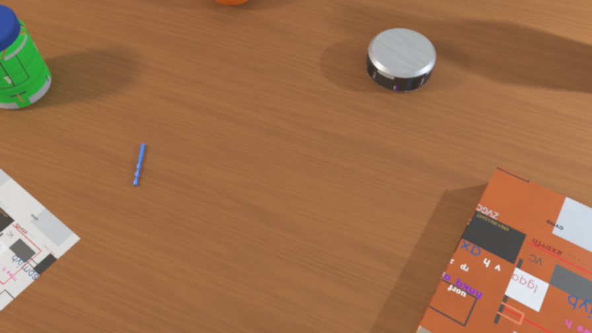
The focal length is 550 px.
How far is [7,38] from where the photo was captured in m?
0.612

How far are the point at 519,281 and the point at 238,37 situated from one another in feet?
1.528

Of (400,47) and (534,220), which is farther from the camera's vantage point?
(400,47)

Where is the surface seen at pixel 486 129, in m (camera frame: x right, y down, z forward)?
(0.231, -0.045, 0.674)

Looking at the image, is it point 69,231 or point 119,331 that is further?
point 69,231

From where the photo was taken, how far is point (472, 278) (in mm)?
534

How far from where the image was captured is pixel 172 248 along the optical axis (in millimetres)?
587

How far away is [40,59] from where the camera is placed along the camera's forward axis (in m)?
0.677

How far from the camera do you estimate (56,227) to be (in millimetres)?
600

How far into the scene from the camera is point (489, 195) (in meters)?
0.584

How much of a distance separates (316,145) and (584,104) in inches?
13.53

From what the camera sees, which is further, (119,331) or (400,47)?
(400,47)

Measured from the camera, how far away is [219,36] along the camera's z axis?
2.485 ft

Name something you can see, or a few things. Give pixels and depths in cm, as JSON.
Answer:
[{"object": "can", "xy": [400, 59], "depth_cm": 68.8}]

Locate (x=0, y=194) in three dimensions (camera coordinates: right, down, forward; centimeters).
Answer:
(-33.1, 3.1, 62.2)

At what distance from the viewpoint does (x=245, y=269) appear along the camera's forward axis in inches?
22.63

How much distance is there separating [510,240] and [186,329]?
333 mm

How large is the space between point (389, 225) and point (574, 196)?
215 mm
